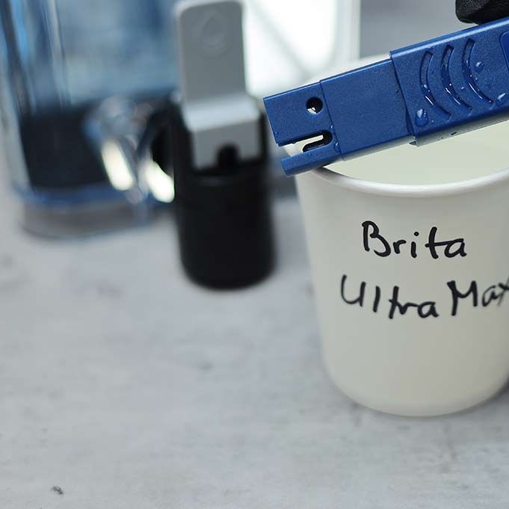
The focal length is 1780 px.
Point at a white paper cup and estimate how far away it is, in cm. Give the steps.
Pixel: (423, 268)
Opposite edges: (387, 412), (459, 136)
Span in the image = √((459 − 387)² + (412 − 136)²) = 285 px
True span ≈ 7.8 cm
Distance from the camera = focal length × true span / span in the image = 1780 × 7.8 / 285 = 48.7 cm
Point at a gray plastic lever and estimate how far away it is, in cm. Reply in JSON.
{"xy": [215, 79], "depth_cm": 54.1}
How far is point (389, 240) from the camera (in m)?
0.47
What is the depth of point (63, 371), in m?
0.53
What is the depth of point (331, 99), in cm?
45.0
